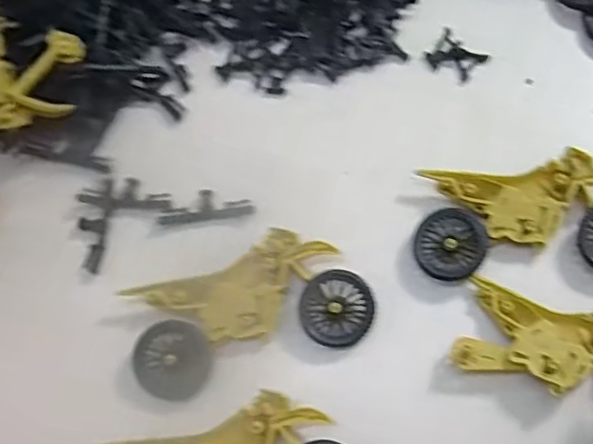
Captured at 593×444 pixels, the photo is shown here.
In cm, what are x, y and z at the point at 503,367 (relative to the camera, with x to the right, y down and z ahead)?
(9.9, 7.0, 26.4)

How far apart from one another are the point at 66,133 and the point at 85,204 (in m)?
0.045

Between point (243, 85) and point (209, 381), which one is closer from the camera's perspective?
point (209, 381)

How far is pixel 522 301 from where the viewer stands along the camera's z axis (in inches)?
10.90

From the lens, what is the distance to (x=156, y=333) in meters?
0.306

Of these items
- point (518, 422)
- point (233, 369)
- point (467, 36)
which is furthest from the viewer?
point (467, 36)

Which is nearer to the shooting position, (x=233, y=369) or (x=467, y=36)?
(x=233, y=369)

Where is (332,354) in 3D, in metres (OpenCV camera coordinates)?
(0.019, 0.067, 0.293)

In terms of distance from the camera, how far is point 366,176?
32.2 centimetres

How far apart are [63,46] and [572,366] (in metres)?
0.291

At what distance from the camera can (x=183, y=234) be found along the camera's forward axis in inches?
12.94

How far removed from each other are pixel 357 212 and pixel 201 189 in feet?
0.274

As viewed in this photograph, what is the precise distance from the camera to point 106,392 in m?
0.310

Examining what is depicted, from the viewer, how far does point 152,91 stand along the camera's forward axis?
0.357 m

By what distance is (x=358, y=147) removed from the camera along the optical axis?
32.8 centimetres

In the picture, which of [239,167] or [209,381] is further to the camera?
[239,167]

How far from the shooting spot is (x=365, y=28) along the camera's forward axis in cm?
33.9

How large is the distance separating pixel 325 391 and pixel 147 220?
131 mm

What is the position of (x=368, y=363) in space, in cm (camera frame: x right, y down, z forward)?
(3.6, 7.1, 28.9)

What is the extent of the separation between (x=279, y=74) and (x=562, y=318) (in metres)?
0.203

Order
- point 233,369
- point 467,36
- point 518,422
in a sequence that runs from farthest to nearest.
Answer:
point 467,36, point 233,369, point 518,422

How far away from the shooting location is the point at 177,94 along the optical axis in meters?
0.354

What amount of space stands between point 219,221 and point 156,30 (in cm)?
11.6
